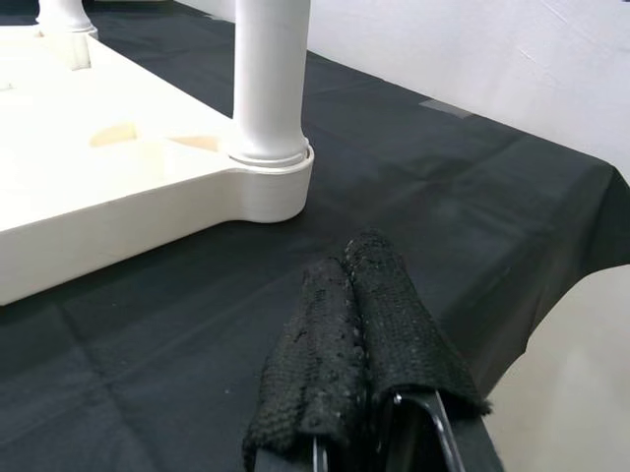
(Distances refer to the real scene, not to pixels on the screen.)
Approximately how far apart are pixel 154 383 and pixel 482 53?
1.576ft

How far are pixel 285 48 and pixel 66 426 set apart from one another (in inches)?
7.61

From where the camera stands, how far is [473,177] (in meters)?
0.344

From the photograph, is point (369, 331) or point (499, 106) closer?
point (369, 331)

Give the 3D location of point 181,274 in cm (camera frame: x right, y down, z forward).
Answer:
(-7.2, 2.1, 20.8)

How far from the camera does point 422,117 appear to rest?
0.452 metres

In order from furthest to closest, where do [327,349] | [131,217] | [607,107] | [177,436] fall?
[607,107] > [131,217] > [177,436] > [327,349]

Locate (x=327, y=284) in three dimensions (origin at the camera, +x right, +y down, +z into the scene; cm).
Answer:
(0.1, 1.0, 7.8)

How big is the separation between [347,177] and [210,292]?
0.155 metres

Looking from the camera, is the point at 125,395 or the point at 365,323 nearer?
the point at 365,323

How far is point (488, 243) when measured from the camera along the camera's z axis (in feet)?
0.899

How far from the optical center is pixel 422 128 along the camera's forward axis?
42.3cm

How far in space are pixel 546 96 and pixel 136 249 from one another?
17.49 inches

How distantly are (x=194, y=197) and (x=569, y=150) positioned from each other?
0.390 metres

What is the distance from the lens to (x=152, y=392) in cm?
15.6

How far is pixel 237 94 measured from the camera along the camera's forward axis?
22.1 cm

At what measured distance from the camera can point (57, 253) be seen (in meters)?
0.191

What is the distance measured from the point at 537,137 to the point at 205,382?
43.5 cm

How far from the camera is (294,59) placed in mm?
216

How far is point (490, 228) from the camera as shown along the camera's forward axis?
0.939 ft

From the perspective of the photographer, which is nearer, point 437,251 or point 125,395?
point 125,395

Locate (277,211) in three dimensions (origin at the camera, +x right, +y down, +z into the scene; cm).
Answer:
(-2.6, -1.4, 25.1)

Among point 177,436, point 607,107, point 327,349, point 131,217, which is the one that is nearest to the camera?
point 327,349
